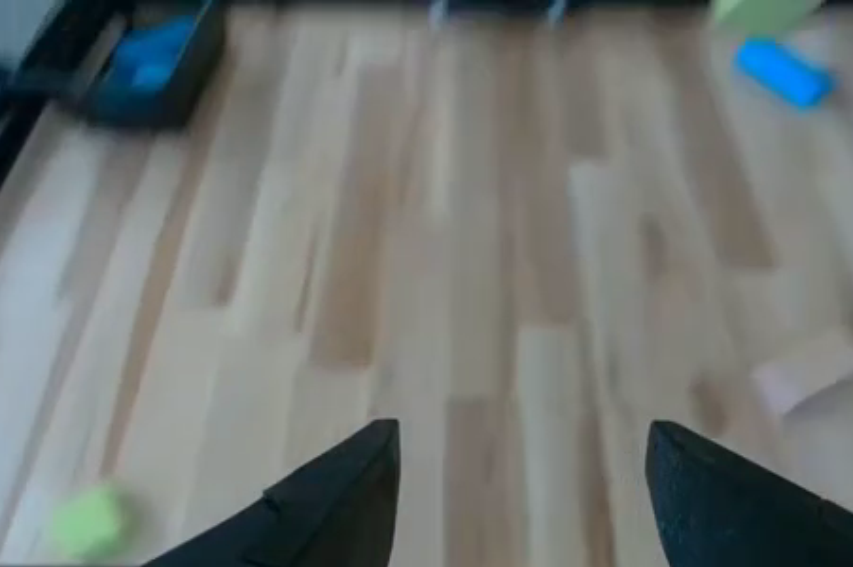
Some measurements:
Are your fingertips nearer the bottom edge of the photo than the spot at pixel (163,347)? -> yes
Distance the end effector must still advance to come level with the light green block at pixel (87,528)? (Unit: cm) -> about 15.4 centimeters
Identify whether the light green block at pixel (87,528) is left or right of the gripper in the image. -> left
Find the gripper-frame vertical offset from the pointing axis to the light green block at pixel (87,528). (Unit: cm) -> down 13.2 centimeters
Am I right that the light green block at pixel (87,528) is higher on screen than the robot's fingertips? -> no
